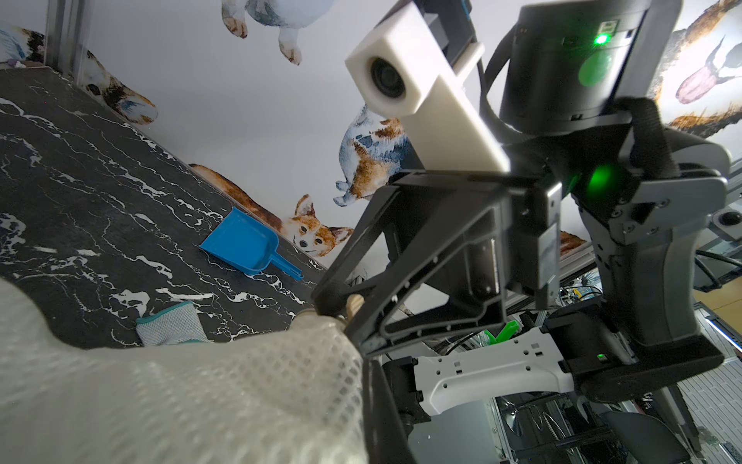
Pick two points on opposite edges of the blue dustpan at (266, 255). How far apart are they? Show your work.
Actual size ≈ 18.8 cm
Opposite edges: (216, 227), (302, 275)
Size in pixels = √((302 - 216)² + (275 - 227)²) = 98 px
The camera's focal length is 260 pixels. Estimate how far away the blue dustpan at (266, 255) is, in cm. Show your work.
Distance from the camera = focal length × actual size / size in pixels = 260 × 18.8 / 98 = 49.9 cm
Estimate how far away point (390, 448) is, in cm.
5.9
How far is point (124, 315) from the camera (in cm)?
32.8
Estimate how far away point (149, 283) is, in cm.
36.8
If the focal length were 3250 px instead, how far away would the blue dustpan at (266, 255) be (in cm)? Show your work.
Distance from the camera = focal length × actual size / size in pixels = 3250 × 18.8 / 98 = 623.5 cm
